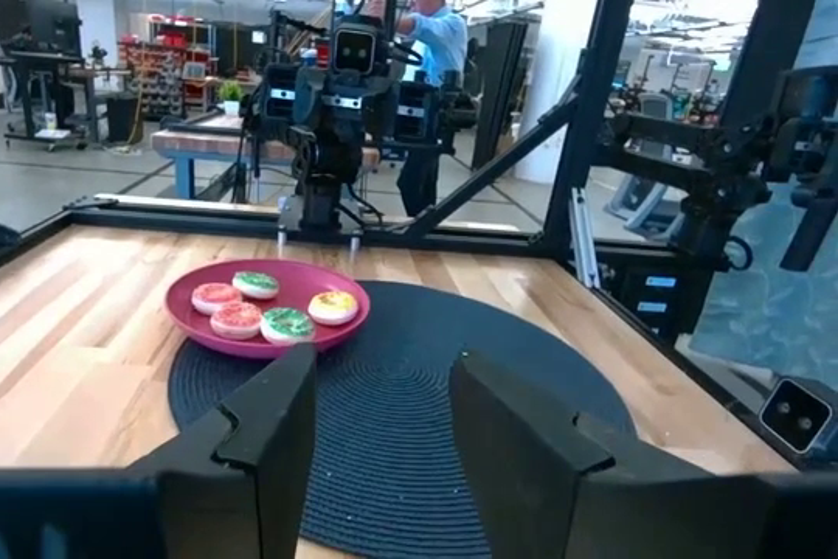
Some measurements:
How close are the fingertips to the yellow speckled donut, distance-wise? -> about 39.6 centimeters
